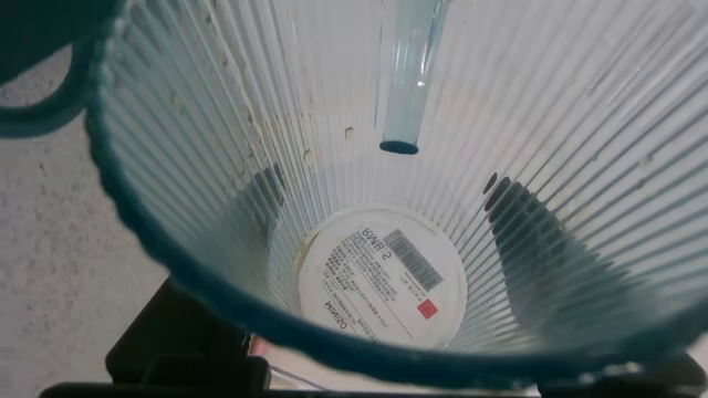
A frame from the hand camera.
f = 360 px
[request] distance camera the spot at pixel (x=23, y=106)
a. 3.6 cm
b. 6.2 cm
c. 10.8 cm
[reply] c. 10.8 cm
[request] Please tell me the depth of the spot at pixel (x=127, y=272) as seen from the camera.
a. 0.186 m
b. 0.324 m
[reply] b. 0.324 m
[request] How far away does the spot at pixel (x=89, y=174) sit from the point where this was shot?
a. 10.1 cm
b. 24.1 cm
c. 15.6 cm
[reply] b. 24.1 cm
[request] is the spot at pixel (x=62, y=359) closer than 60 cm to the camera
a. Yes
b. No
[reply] a. Yes
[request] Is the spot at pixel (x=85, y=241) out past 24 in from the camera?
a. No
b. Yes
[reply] a. No
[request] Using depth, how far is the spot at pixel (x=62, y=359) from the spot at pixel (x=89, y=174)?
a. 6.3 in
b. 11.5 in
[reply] a. 6.3 in
